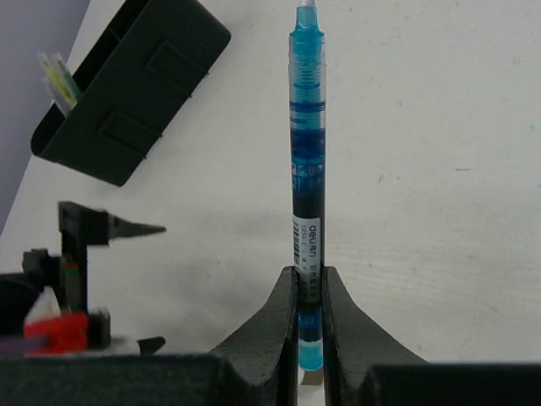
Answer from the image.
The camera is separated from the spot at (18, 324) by 0.271m.
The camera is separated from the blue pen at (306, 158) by 0.127m.
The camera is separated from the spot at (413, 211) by 0.323m.
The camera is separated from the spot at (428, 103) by 0.345m.
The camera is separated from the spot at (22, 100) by 0.812m.
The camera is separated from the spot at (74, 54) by 0.812m.
